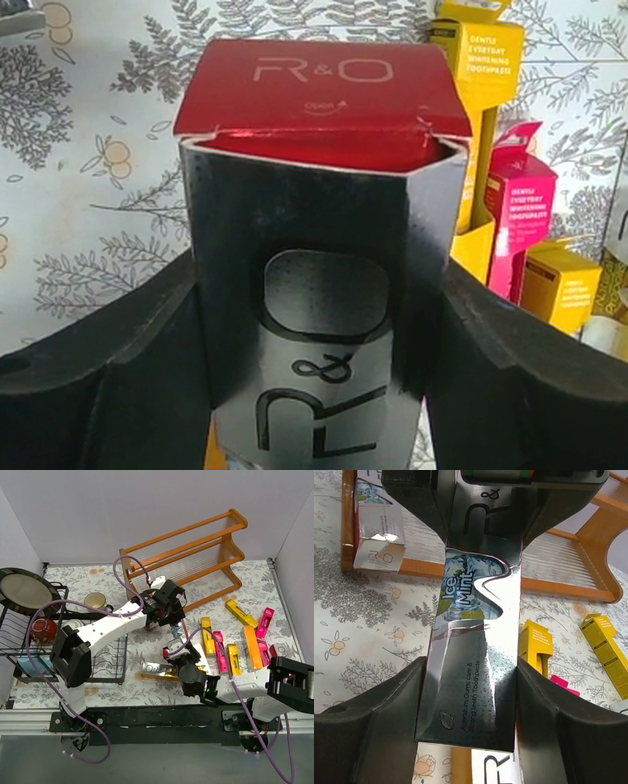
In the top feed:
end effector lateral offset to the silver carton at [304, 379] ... 0.2 centimetres left
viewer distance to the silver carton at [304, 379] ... 11.8 centimetres
